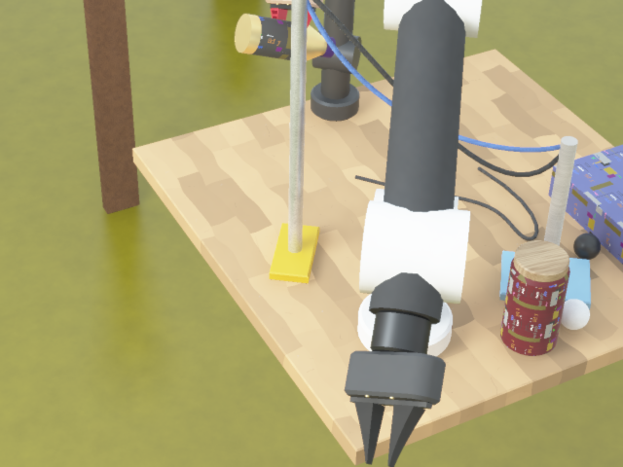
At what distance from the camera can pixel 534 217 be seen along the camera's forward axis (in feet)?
6.704

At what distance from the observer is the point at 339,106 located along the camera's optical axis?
222.5 centimetres

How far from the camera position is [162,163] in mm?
2140

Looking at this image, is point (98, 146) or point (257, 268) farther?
point (98, 146)

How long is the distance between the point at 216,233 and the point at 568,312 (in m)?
0.538

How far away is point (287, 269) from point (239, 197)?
0.680ft

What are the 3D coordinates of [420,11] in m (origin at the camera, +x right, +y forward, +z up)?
(0.120, 1.469, 0.246)

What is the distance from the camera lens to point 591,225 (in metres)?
2.012

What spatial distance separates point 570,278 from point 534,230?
0.427 ft

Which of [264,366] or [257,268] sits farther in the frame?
[264,366]

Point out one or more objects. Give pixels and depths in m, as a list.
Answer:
- jar (535, 298): 1.739 m

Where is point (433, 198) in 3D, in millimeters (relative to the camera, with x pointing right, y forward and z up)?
(128, 1394, 36)

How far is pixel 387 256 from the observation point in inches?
53.76

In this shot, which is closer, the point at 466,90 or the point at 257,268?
the point at 257,268

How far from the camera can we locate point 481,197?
2088 millimetres

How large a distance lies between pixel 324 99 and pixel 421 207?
2.866 ft

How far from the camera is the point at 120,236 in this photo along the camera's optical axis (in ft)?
10.677

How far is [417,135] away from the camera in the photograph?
141.5 centimetres
